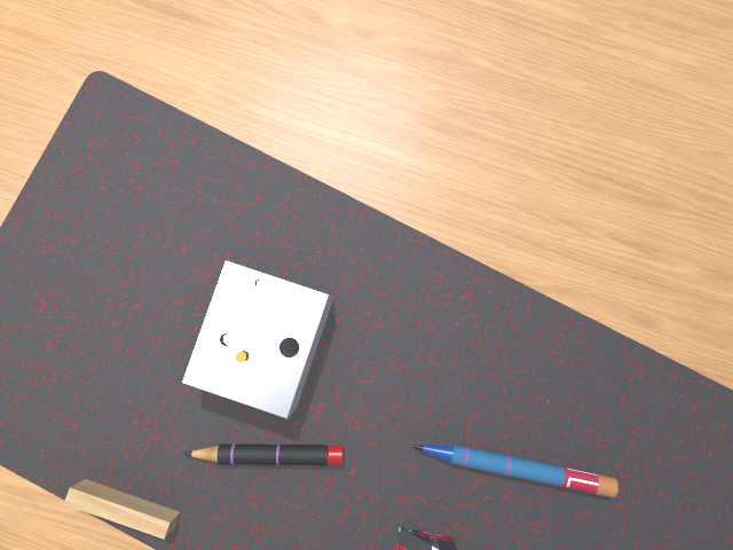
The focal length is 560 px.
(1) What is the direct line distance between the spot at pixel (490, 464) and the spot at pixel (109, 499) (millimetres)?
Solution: 271
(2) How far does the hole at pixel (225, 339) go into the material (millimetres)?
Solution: 9
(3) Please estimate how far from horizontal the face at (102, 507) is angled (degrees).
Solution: 1
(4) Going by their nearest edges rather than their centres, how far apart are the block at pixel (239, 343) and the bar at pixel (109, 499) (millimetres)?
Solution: 98
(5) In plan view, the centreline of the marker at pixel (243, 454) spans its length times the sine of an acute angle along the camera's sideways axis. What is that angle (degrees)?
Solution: 89
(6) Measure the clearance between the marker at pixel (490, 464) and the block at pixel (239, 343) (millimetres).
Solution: 90
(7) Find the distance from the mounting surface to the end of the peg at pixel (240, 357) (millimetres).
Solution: 9
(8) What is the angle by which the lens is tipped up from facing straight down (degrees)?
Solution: 5
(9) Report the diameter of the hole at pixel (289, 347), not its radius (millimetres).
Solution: 13
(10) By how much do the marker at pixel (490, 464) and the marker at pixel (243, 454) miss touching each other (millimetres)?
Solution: 50
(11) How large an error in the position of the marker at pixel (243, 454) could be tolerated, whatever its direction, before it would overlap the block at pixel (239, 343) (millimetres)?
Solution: 25
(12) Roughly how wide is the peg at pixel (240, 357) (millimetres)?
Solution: 7
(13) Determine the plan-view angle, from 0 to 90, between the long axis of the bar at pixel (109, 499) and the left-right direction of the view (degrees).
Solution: 18
